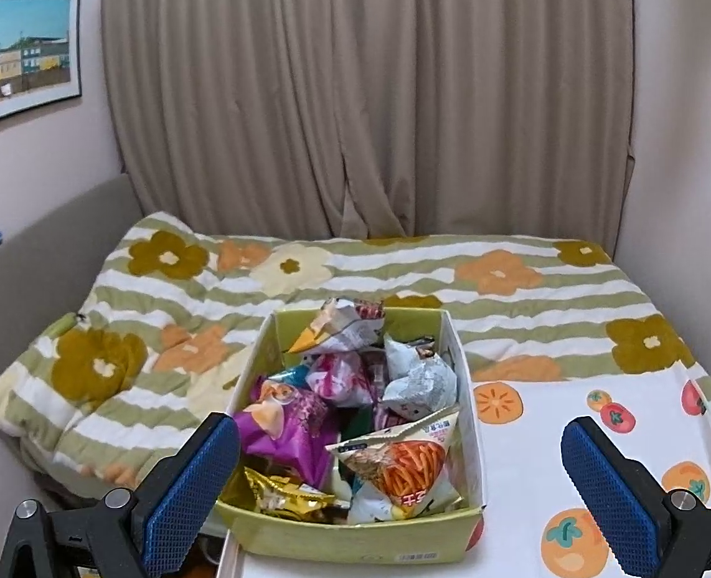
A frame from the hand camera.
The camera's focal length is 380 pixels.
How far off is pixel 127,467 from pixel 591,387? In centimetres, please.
86.8 centimetres.
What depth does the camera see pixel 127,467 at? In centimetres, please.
61.7 centimetres.
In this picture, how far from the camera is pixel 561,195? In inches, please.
51.8 inches.
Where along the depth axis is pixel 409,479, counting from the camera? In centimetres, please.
27.8 centimetres.
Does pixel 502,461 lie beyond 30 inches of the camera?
No.
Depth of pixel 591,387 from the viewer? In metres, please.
0.492 metres.
